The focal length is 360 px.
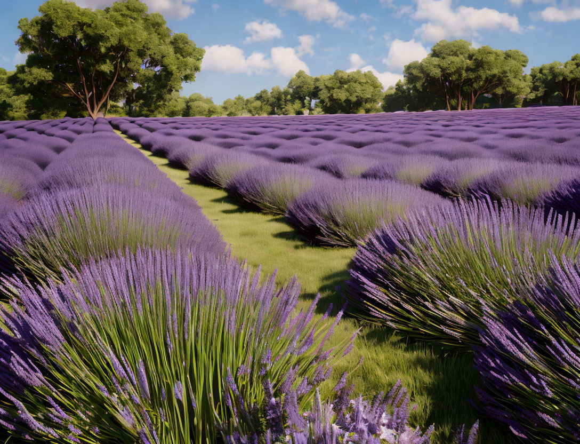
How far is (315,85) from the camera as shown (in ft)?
181

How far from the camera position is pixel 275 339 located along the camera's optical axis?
112 centimetres

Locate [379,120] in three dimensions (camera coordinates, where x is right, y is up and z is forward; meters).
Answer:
(4.54, 5.13, 18.52)

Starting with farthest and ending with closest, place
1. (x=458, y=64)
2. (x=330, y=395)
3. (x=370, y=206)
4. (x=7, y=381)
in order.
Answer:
(x=458, y=64)
(x=370, y=206)
(x=330, y=395)
(x=7, y=381)

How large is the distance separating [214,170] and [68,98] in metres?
34.6

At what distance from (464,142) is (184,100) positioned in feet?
188

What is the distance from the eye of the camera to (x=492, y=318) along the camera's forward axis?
4.29 feet

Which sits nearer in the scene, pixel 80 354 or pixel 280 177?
pixel 80 354

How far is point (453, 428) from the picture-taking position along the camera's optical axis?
1.06 metres

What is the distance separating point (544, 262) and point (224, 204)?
3.69 meters

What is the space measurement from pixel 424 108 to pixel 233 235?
175ft

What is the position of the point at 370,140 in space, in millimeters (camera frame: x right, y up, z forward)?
(1889, 1926, 8578)

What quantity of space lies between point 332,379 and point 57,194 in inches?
72.5

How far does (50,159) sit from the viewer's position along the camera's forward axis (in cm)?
591

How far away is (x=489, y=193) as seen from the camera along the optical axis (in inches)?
140

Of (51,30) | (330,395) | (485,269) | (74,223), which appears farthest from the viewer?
(51,30)

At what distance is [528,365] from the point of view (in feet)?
3.37

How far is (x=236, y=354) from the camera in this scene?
1.03 metres

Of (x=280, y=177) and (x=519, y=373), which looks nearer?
(x=519, y=373)

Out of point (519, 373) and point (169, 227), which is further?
point (169, 227)

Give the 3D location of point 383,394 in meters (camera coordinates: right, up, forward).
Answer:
(0.29, -0.53, 1.12)

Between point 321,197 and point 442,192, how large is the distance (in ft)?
6.23

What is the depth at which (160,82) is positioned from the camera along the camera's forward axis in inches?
1266
